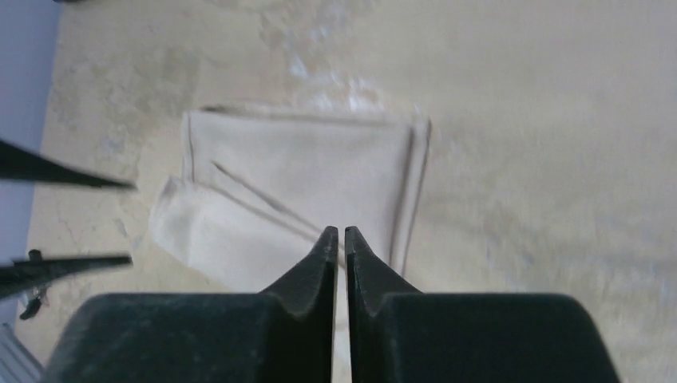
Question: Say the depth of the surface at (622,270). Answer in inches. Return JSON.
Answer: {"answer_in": 7.3}

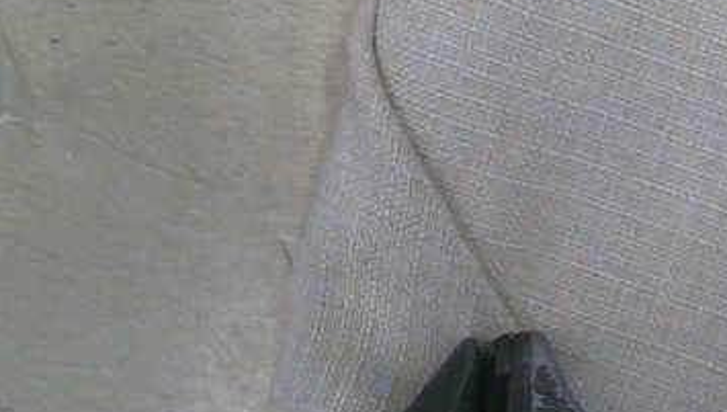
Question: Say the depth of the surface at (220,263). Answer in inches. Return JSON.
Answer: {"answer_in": 6.4}

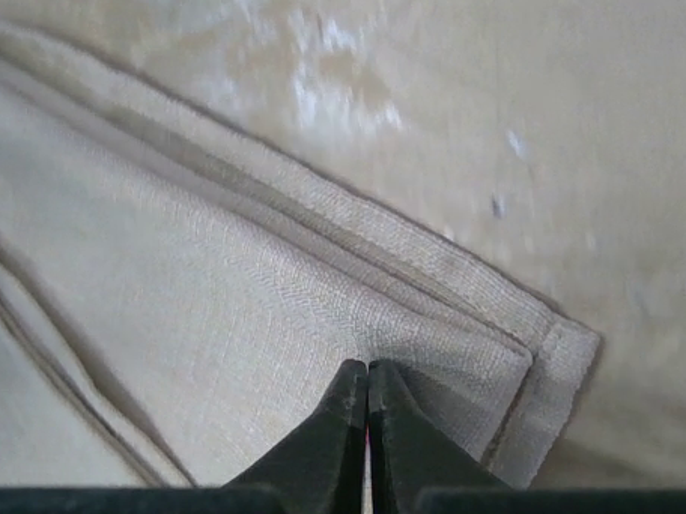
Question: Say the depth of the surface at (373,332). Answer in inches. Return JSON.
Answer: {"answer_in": 5.9}

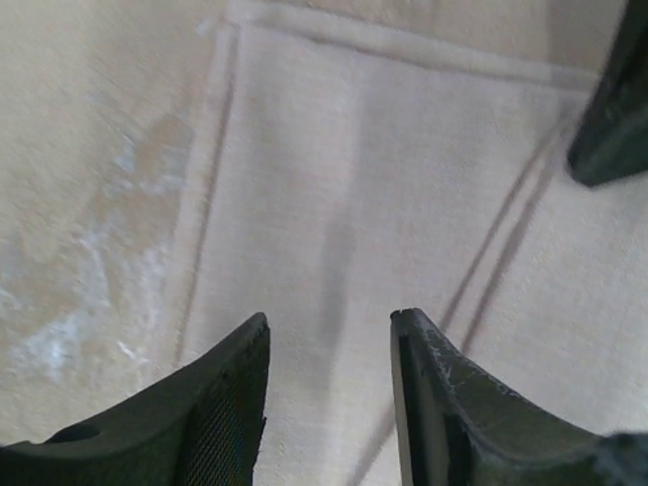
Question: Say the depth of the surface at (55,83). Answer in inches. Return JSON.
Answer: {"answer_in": 7.6}

